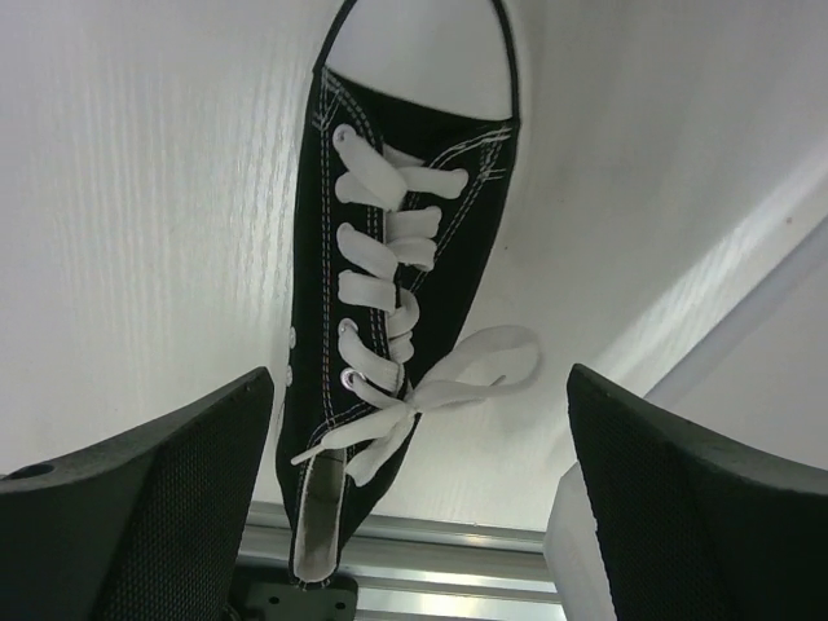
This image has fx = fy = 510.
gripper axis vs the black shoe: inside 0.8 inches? no
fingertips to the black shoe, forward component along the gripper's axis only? 3.2 inches
